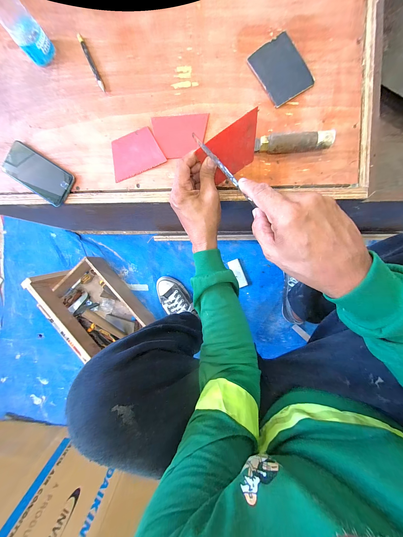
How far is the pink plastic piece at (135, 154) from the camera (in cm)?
36.6
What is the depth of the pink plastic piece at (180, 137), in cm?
35.7
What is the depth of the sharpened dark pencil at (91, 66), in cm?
36.6
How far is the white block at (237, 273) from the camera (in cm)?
67.9
